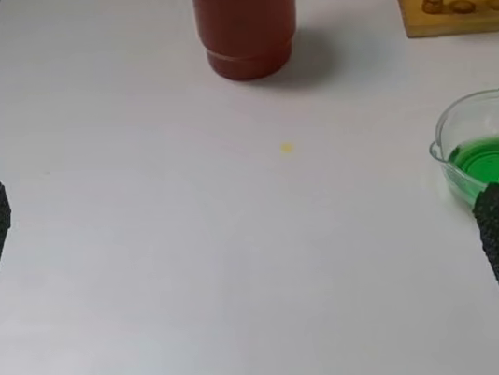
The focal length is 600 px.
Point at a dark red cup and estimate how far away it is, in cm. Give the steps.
Pixel: (242, 6)
Edges: (193, 3), (294, 3)
Span in pixels = 294 - 193 = 101 px
Actual span: about 7.4 cm
Distance from the camera = focal length * actual span / span in pixels = 600 * 7.4 / 101 = 44.0 cm
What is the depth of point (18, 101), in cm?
50.6
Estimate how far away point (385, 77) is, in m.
0.459
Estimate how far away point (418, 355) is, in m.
0.322
